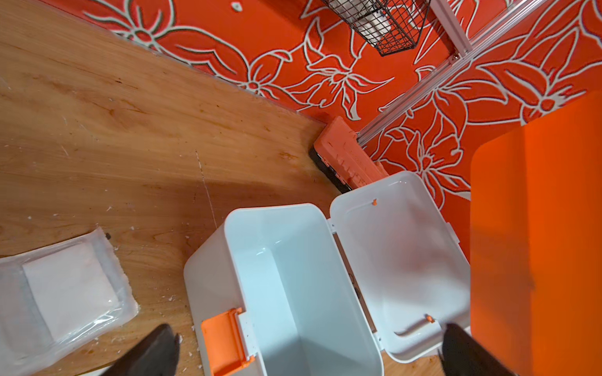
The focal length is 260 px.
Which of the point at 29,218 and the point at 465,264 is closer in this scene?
the point at 29,218

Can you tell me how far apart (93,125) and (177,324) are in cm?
25.9

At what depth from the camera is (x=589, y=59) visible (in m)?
0.543

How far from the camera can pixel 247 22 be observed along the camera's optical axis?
510 mm

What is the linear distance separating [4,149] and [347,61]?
62.3 centimetres

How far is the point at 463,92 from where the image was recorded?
0.724m

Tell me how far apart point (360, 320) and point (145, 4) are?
55.7cm

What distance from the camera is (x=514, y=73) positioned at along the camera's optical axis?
640 mm

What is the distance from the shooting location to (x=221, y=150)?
1.552 ft

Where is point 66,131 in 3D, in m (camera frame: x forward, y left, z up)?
(0.326, 0.280, 0.064)

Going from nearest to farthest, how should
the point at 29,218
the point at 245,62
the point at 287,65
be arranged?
1. the point at 29,218
2. the point at 245,62
3. the point at 287,65

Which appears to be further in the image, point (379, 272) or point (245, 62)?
point (245, 62)

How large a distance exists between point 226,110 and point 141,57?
0.156 m

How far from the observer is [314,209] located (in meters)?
0.363

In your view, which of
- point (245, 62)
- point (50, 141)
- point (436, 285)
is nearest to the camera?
point (50, 141)

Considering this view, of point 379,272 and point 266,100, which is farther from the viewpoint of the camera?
point 266,100

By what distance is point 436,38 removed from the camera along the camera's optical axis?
66.6 cm

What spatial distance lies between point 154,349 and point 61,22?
505mm

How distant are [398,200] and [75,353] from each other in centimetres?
40.5

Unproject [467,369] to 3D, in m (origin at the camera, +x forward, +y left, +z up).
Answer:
(0.077, -0.050, -0.051)

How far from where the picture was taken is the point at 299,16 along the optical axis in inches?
20.79

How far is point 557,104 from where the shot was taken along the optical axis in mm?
574

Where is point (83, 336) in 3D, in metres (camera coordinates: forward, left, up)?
(0.249, 0.200, -0.128)
